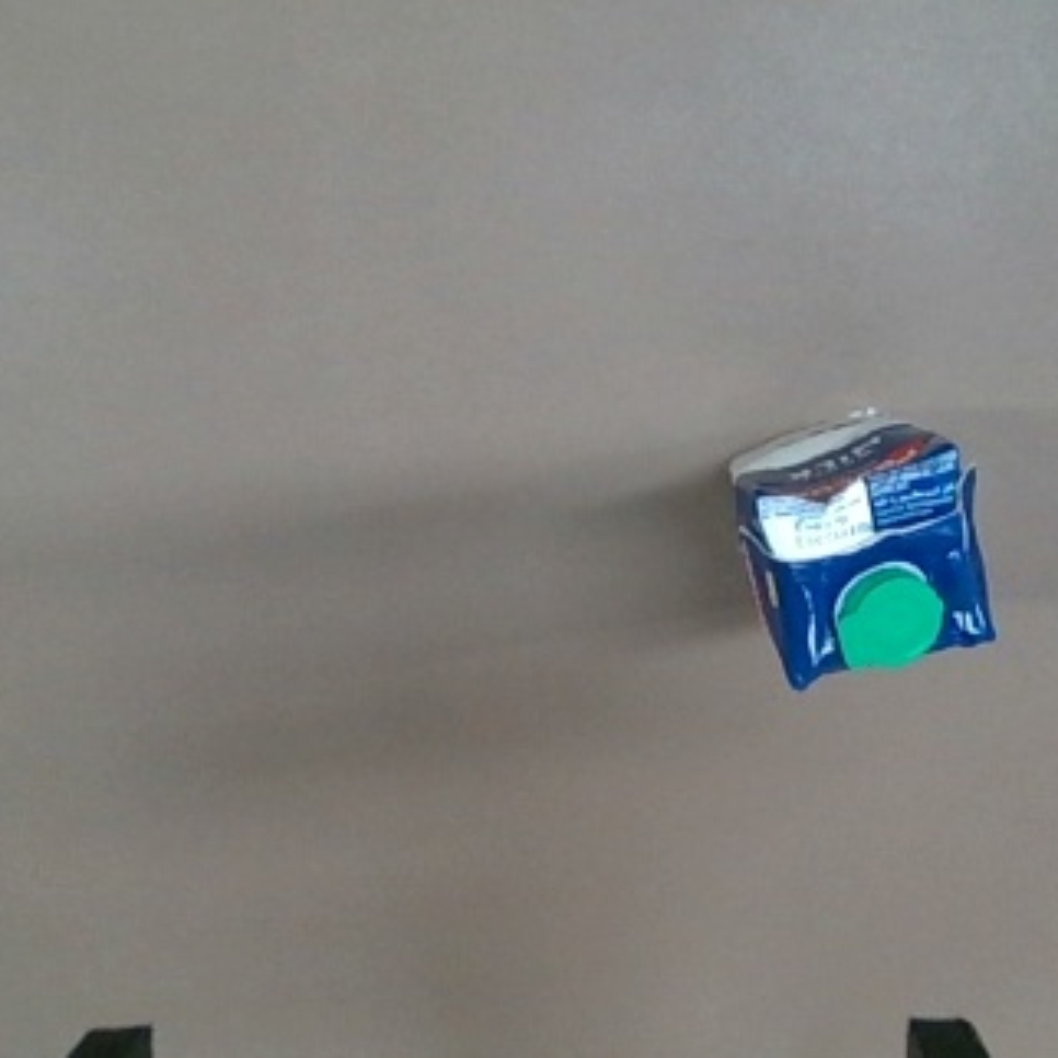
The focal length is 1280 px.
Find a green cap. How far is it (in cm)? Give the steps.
Location: (888, 616)
Opposite edges: (838, 620), (946, 612)
Apparent size = sqrt((946 - 838)^2 + (620 - 612)^2) = 108 px
Real size: about 3.4 cm
Distance = focal length * real size / apparent size = 1280 * 3.4 / 108 = 40.3 cm
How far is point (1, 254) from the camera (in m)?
0.598
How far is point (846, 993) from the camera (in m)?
0.657
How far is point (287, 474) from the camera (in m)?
0.613
